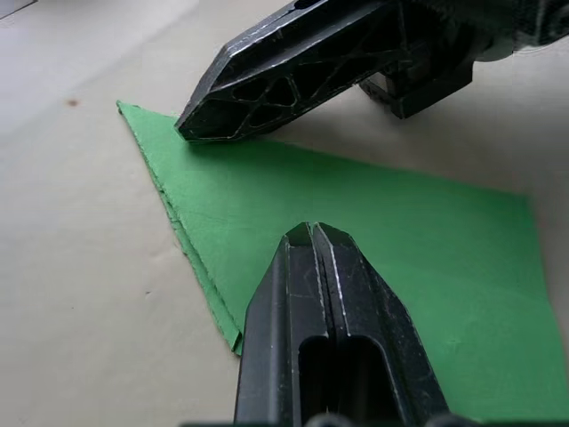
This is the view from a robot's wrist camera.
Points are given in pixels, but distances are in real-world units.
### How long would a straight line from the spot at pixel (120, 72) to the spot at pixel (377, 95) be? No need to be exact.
4 in

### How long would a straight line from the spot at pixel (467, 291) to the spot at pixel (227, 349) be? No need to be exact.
3 in

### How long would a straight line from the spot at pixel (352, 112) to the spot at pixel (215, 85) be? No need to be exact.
2 in

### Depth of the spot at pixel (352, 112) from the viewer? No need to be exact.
5 in

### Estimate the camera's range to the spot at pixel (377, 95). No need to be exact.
5 in

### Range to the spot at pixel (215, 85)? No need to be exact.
4 in

